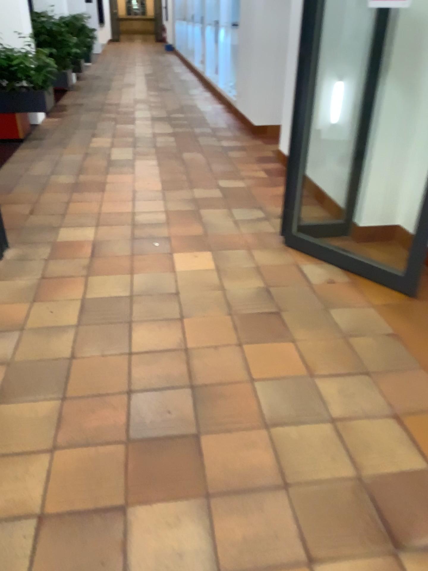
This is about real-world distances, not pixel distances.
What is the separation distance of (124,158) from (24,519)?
13.1 ft

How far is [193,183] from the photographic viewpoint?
13.9 ft

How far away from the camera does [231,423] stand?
5.76 ft

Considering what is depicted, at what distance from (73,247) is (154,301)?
0.88 m

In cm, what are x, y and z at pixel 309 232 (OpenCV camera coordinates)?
(64, -32, 313)

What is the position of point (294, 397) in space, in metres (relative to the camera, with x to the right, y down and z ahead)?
(0.32, 0.47, 1.88)

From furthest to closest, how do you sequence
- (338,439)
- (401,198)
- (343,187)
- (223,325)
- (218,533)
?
(343,187)
(401,198)
(223,325)
(338,439)
(218,533)

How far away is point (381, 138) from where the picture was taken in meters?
2.85

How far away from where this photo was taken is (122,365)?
204 cm

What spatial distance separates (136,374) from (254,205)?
2153mm

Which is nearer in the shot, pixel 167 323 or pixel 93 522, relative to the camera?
pixel 93 522

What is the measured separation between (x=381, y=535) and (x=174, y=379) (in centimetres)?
95

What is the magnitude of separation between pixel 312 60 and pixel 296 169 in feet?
1.99

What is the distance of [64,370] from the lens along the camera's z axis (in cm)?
200

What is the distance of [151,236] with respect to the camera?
321cm

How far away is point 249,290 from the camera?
8.52 feet

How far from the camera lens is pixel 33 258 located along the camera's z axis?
291cm

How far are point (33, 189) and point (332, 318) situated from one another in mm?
2922

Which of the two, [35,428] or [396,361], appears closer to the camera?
[35,428]

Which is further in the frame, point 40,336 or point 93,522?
point 40,336

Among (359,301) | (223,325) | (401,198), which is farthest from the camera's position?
(401,198)

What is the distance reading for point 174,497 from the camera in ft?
4.86

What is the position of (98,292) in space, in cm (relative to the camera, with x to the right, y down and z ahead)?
(-63, 7, 256)
